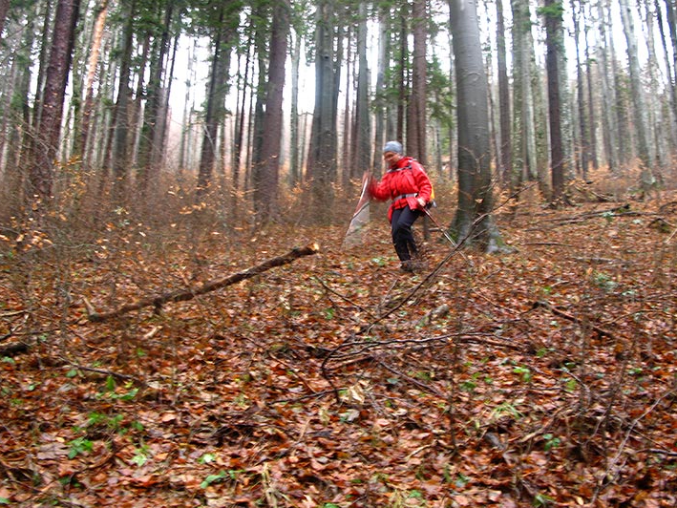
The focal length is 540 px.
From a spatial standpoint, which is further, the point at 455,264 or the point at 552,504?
the point at 455,264

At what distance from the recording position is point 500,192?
8.20 meters

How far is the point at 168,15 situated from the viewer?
15.1 meters

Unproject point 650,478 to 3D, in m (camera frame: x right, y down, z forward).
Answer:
(1.83, 1.32, 3.13)

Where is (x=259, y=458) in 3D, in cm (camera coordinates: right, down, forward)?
(-54, 140, 367)

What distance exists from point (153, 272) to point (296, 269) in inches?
80.5

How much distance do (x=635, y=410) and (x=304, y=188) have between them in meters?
9.88

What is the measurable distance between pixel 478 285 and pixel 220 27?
11.7 metres

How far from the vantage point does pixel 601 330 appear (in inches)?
193

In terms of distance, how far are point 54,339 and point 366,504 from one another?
337 cm

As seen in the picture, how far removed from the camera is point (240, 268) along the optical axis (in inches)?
247

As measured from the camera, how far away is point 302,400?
4383 mm

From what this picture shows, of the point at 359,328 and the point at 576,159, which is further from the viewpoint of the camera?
the point at 576,159

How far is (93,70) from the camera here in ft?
40.8

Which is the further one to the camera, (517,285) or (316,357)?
(517,285)

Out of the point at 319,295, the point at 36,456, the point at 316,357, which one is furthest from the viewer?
the point at 319,295

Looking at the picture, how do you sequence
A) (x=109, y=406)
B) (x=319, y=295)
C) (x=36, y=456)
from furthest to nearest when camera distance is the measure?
(x=319, y=295)
(x=109, y=406)
(x=36, y=456)

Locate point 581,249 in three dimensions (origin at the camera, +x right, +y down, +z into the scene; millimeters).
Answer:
(3003, -53, 6597)

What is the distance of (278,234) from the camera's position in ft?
32.5

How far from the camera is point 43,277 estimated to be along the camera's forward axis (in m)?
5.67

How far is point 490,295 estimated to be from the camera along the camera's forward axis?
6003 mm

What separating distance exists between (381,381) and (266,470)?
143 cm

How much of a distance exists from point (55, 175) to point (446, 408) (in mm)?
5238
